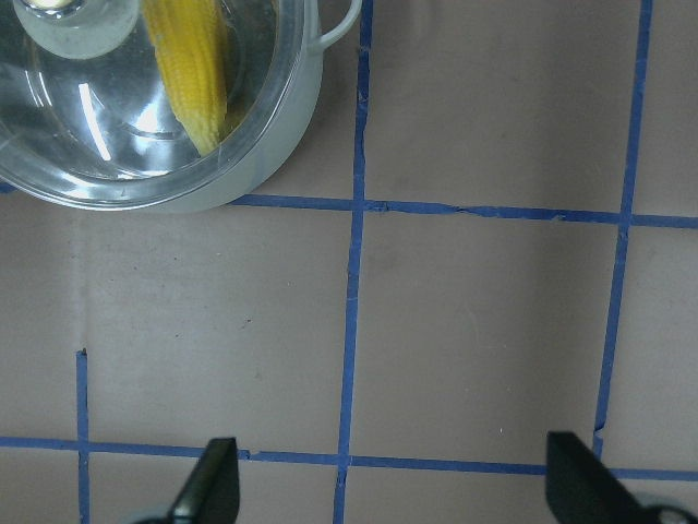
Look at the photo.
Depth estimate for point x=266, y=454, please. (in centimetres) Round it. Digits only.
48
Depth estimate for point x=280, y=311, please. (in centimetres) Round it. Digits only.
46
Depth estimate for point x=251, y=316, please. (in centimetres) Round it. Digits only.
46
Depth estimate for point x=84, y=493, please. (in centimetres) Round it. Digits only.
48
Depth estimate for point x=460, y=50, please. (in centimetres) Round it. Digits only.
43
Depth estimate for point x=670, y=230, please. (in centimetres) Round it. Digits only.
45
